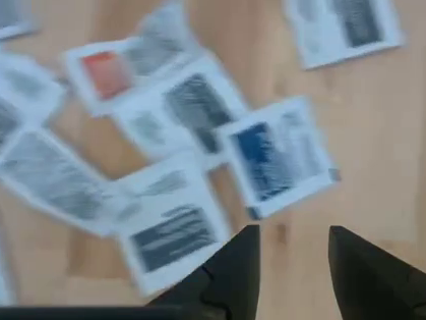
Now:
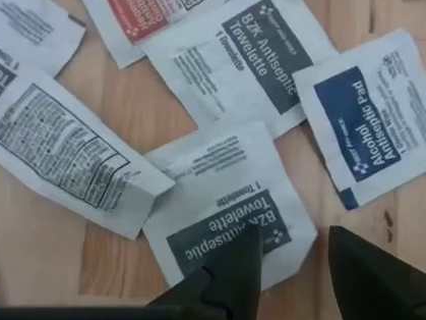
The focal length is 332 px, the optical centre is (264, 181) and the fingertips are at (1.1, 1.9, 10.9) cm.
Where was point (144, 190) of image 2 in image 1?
[114, 206]
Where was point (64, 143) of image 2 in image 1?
[56, 174]
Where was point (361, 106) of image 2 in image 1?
[263, 149]
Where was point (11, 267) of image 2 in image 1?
[22, 257]
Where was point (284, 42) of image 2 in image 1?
[212, 105]
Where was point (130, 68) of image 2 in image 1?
[101, 119]
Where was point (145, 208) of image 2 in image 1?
[114, 218]
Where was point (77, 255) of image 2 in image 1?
[66, 249]
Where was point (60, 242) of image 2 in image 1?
[54, 240]
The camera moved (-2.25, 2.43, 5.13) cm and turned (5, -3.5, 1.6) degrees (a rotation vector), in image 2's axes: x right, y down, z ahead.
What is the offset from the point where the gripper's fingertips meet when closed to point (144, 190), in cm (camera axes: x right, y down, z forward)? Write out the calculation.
Same point in image 1: (114, 206)
Lens distortion: small
Corrected for the turn = (114, 206) rotated by (-5, 3.5, -1.6) degrees = (137, 238)
Disparity in y = 238 - 190 = 48 px
Pixels from centre = 238 - 181 = 57 px
Depth = (focal length × move down - pixels from centre × move ahead) / disparity = (332 × 2.43 - 57 × 5.13) / 48 = (806.76 - 292.41) / 48 = 514.35 / 48 = 10.7 cm
Right of the camera = (x - centre x) × depth / focal length = (144 - 264) × 10.7 / 332 = -3.9 cm
Down from the camera = (y - centre y) × depth / focal length = (190 - 181) × 10.7 / 332 = 0.3 cm
From the fingertips = (right, down, depth) - fingertips = (-3.9, 0.3, 10.7) - (1.1, 1.9, 10.9) = (-5.0, -1.6, -0.2) cm
Would closing now pinch that exact spot? maybe
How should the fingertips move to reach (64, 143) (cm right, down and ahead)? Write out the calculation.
Same point in image 1: (56, 174)
Lens distortion: small
Corrected for the turn = (56, 174) rotated by (-5, 3.5, -1.6) degrees = (83, 208)
Disparity in y = 208 - 143 = 65 px
Pixels from centre = 208 - 181 = 27 px
Depth = (focal length × move down - pixels from centre × move ahead) / disparity = (332 × 2.43 - 27 × 5.13) / 65 = (806.76 - 138.51) / 65 = 668.25 / 65 = 10.3 cm
Right of the camera = (x - centre x) × depth / focal length = (64 - 264) × 10.3 / 332 = -6.2 cm
Down from the camera = (y - centre y) × depth / focal length = (143 - 181) × 10.3 / 332 = -1.2 cm
From the fingertips = (right, down, depth) - fingertips = (-6.2, -1.2, 10.3) - (1.1, 1.9, 10.9) = (-7.3, -3.1, -0.6) cm
Would closing now pinch that exact spot? no
